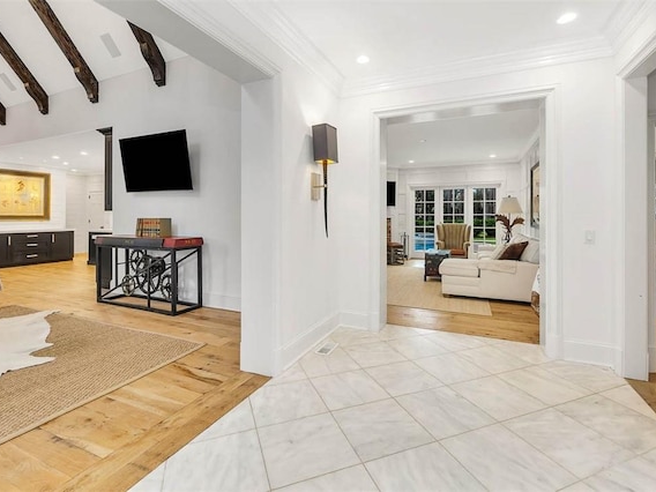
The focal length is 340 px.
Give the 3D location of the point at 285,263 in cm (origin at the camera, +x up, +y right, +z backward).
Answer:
(-14, -31, -255)

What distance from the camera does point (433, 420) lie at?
1.88 m

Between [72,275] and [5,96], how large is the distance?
11.2ft

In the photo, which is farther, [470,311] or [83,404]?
[470,311]

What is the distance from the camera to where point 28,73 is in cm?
553

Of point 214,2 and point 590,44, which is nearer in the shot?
point 214,2

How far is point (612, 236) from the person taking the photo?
8.31ft

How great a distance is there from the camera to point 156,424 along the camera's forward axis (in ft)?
6.21

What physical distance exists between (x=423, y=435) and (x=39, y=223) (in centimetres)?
1055

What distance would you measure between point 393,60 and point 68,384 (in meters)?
3.53

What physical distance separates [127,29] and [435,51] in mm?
3925

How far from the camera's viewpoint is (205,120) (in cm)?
429

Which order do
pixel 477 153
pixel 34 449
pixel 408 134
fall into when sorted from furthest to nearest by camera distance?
pixel 477 153 → pixel 408 134 → pixel 34 449

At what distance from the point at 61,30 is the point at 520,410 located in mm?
6671

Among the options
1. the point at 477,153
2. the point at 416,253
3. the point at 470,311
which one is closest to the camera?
the point at 470,311

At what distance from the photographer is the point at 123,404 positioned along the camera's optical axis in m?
2.10

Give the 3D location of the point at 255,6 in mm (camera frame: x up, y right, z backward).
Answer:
(1514, -454, -2152)

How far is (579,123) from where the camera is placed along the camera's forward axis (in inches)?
103

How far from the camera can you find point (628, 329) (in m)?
2.39

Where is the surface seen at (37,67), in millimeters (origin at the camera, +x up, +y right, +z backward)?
(2840, -4622, -5483)

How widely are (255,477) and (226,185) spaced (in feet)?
11.2

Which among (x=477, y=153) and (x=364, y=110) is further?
(x=477, y=153)

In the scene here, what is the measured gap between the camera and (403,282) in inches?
244
